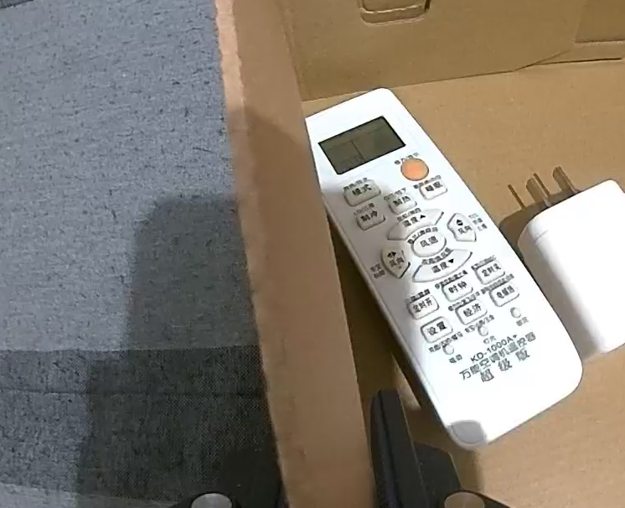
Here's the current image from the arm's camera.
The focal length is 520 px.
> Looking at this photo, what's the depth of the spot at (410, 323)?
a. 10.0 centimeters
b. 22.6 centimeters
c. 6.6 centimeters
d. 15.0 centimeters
d. 15.0 centimeters
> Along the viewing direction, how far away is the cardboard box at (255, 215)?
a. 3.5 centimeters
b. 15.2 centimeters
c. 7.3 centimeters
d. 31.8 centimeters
c. 7.3 centimeters
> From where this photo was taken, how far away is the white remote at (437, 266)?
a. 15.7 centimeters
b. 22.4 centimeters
a. 15.7 centimeters
